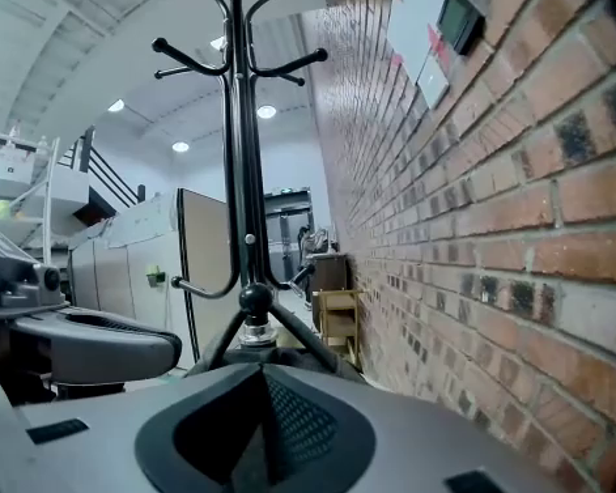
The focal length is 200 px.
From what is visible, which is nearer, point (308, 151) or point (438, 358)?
point (438, 358)

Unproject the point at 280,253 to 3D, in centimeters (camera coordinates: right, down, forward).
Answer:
(-70.4, 16.4, 508.4)

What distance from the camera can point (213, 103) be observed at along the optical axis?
389.9cm

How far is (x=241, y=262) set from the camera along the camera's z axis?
0.233m

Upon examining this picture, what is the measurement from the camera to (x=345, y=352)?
1.687m

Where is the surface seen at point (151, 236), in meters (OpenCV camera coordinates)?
(-1.449, -0.137, 1.498)

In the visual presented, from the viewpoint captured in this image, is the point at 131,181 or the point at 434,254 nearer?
the point at 434,254

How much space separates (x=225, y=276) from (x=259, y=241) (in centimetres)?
197.7

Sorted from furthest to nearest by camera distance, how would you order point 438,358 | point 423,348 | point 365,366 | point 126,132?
point 126,132, point 365,366, point 423,348, point 438,358

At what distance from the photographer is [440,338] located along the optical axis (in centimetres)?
44.3

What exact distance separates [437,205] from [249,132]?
0.449m

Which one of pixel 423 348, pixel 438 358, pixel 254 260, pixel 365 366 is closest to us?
pixel 254 260

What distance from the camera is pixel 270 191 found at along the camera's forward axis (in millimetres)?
5148

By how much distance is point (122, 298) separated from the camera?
1.557 meters

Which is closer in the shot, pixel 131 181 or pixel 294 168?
pixel 131 181

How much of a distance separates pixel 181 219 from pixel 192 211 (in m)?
0.171

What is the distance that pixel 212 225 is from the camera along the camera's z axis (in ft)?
6.206

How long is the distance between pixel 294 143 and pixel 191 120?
275.5 cm

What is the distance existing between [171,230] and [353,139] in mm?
1591

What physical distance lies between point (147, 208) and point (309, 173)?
4.143 m

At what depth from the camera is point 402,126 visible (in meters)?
0.563

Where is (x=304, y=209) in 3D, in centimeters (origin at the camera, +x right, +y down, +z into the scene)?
(-8.9, -94.0, 508.6)

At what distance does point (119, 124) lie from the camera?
3022 millimetres
